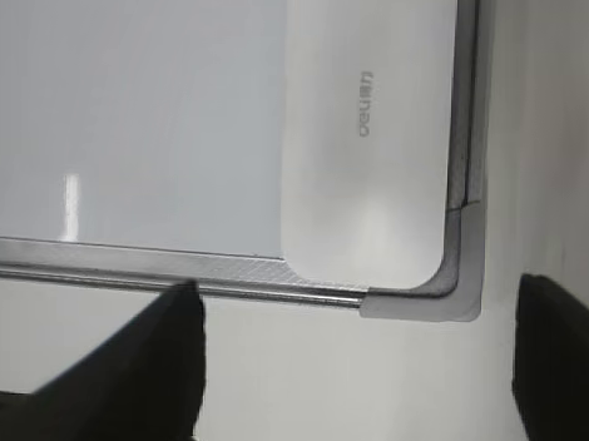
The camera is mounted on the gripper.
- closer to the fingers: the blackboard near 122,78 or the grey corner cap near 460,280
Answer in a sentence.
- The grey corner cap is closer.
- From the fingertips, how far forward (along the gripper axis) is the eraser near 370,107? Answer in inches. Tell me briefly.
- 4.8 inches in the pointing direction.
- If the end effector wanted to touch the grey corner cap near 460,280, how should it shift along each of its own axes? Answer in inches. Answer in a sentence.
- It's 1.7 inches right, 2.3 inches down and 4.1 inches forward.
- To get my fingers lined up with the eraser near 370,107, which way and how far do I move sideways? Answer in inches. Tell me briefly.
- Approximately 0.3 inches right.
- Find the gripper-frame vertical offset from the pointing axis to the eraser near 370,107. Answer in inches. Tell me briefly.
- Estimate: 0.3 inches up.
